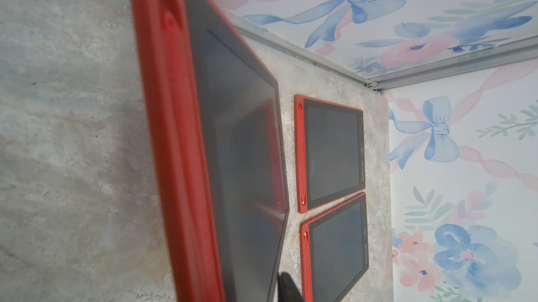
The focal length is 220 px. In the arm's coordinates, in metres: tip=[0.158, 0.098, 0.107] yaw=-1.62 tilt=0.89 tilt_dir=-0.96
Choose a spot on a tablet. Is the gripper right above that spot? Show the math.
Tablet: pixel (330, 149)
Spot straight below the gripper: (155, 231)
Error right in the picture ≈ 0.268 m
Error up in the picture ≈ 0.064 m
Picture right, in the arm's axes = (cos(yaw), sin(yaw)) = (cos(-1.62), sin(-1.62)) = (-0.049, -0.999)
Picture up, in the arm's axes = (-sin(yaw), cos(yaw)) = (0.999, -0.049)
Move = error right × picture right + error up × picture up = 0.268 × (-0.049, -0.999) + 0.064 × (0.999, -0.049) = (0.051, -0.271) m
Target = tip + move = (0.158, 0.098) + (0.051, -0.271) = (0.209, -0.173) m
Distance to move = √(0.051² + (-0.271)²) = 0.276 m
Lined up (within 0.02 m)? 0.276 ≥ 0.02, so no
